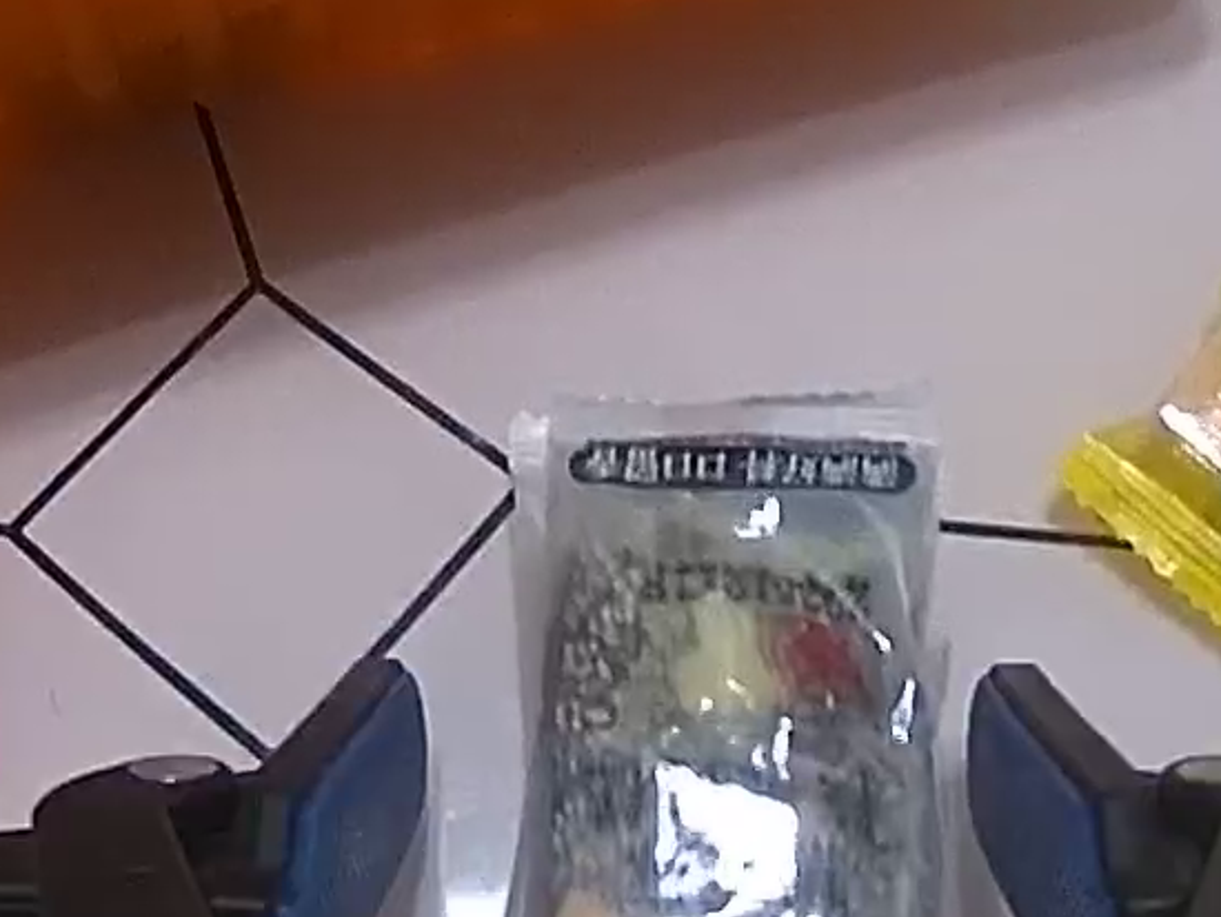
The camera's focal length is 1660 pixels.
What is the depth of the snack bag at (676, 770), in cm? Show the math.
Physical size ~ 3.7 cm
Endpoints: (529, 770), (935, 770)
Size in the image = 935 - 529 = 406 px
Distance from the camera = focal length * physical size / size in the image = 1660 * 3.7 / 406 = 15.1 cm
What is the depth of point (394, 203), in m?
0.216
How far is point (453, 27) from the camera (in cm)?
22.5
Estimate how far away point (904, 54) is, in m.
0.235
